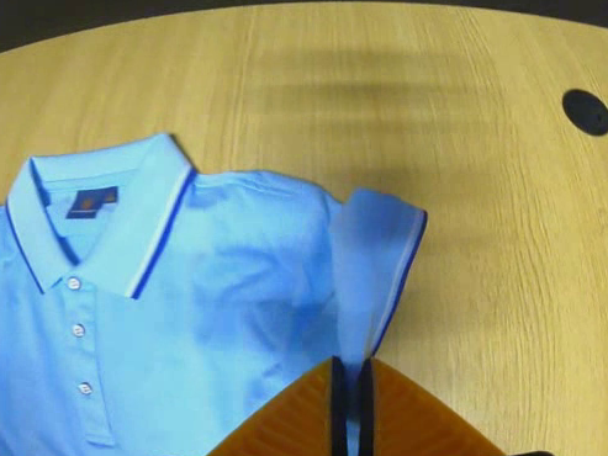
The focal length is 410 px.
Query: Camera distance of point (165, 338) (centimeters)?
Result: 23.7 centimeters.
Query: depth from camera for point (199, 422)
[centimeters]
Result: 22.0 centimeters.
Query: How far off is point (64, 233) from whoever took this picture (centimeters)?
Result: 26.8 centimeters.
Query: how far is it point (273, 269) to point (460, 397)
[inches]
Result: 5.9 inches.
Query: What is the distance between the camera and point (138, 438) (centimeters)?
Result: 21.7 centimeters.
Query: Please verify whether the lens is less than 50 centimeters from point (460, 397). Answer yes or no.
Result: Yes.
